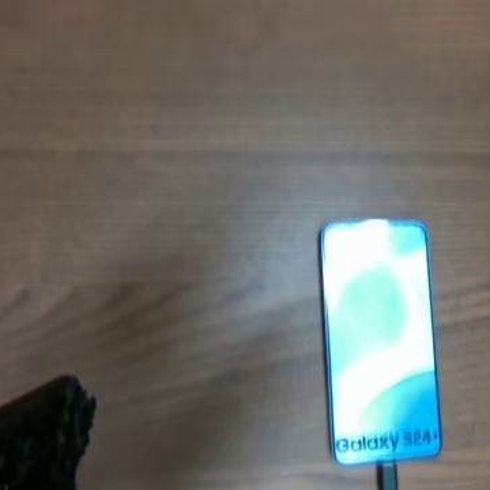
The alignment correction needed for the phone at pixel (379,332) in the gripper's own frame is 2.0 inches right and 4.4 inches down.
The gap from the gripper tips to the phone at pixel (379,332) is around 8.3 inches.
